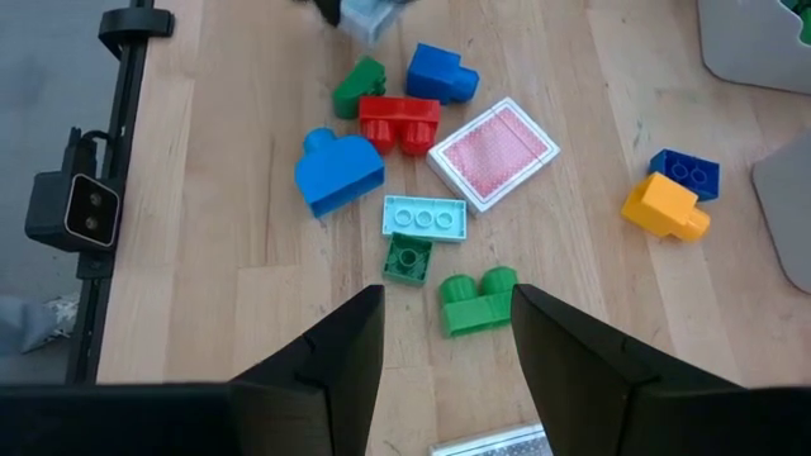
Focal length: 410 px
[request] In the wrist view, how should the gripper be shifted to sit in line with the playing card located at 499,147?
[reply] Move 0.06 m right and 0.00 m up.
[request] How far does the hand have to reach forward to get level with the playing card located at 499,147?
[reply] The playing card located at 499,147 is 0.24 m ahead.
